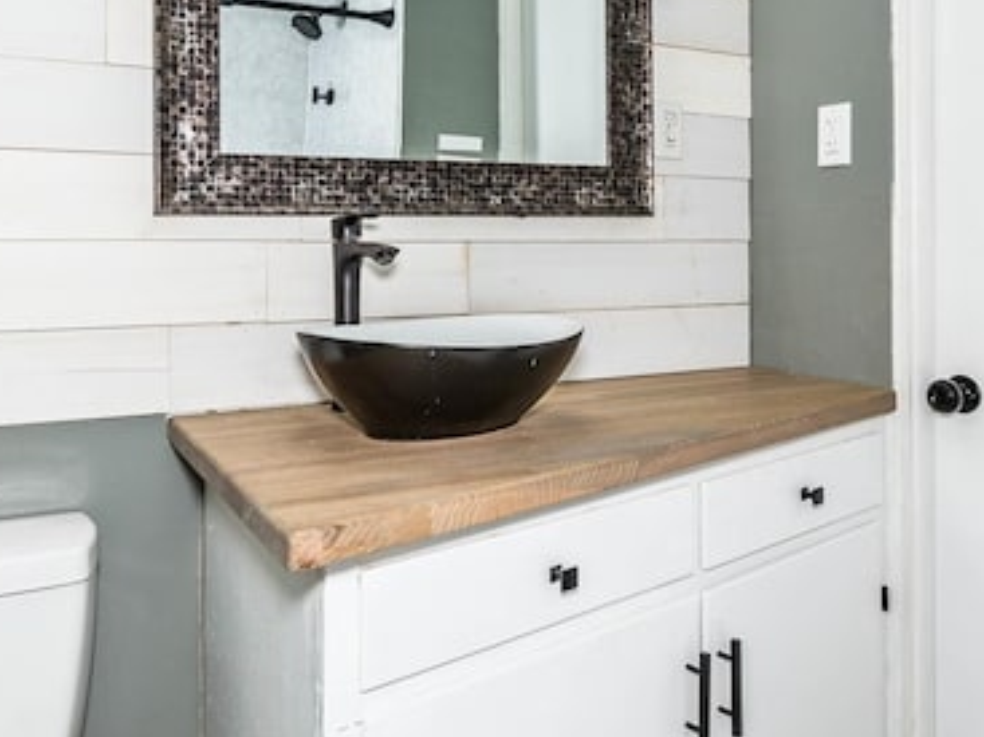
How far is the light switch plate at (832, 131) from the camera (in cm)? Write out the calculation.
Opposite edges: (834, 103), (834, 168)
Physical span ≈ 12.0 cm
Span in the image = 168 - 103 = 65 px
Focal length ≈ 1010 px
Distance from the camera = focal length × physical span / span in the image = 1010 × 12.0 / 65 = 186.5 cm
